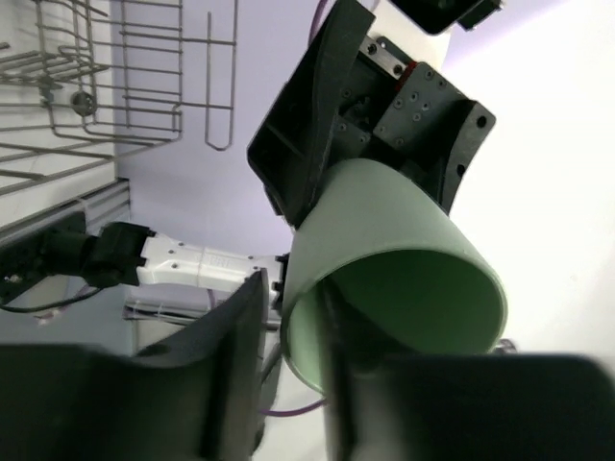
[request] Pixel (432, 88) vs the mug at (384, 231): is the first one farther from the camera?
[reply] Yes.
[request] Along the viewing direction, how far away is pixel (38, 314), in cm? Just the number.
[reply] 53.6
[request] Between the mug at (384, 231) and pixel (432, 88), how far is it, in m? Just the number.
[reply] 0.150
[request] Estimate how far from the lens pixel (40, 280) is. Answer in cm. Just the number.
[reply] 52.1
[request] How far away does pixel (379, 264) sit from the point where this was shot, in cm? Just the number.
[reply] 18.2
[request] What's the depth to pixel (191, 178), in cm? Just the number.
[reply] 79.7
